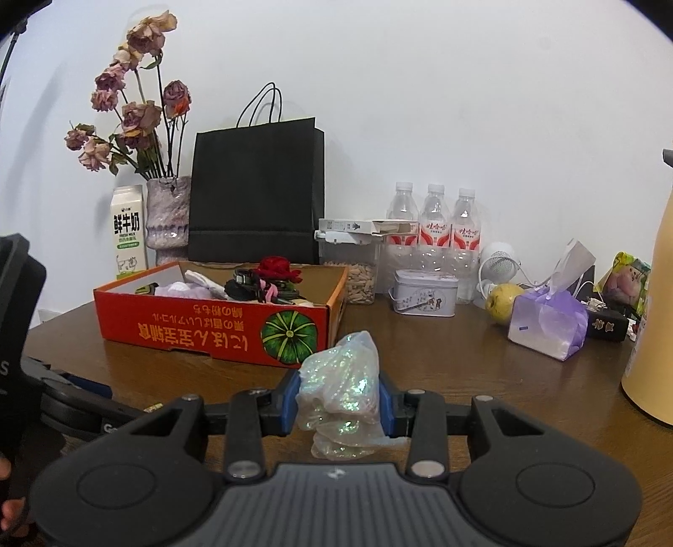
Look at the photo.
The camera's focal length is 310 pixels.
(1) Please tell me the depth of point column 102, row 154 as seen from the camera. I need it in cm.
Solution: I'd estimate 43.5 centimetres.
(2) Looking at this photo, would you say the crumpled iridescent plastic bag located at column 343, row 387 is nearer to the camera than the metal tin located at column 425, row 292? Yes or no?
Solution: yes
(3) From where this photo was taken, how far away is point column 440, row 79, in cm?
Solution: Around 50.1 centimetres.
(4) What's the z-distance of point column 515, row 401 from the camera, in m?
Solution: It's roughly 0.262 metres from the lens.
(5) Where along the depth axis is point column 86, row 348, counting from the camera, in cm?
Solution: It's 31.6 centimetres away.
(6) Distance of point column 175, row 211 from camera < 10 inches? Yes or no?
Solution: no
